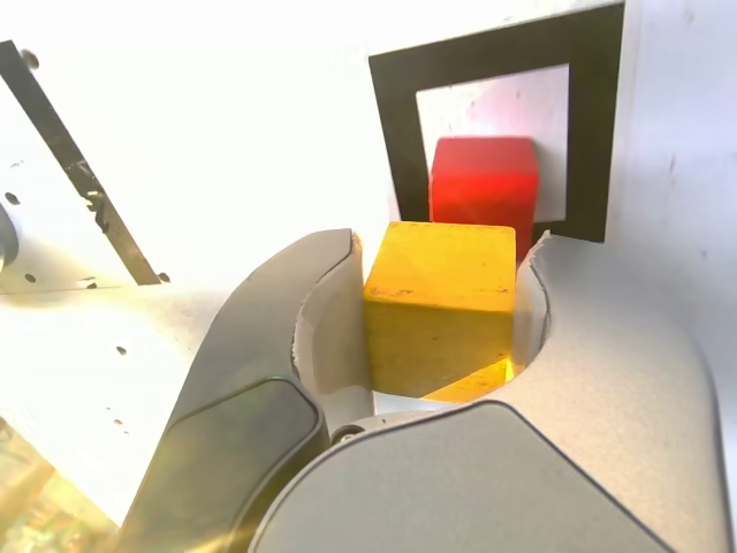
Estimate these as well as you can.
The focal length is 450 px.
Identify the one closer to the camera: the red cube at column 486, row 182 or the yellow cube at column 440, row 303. the yellow cube
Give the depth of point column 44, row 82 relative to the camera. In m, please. around 0.228 m
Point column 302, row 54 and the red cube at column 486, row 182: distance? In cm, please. around 9.9 cm
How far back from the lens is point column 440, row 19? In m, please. around 0.175 m
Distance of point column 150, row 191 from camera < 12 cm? no
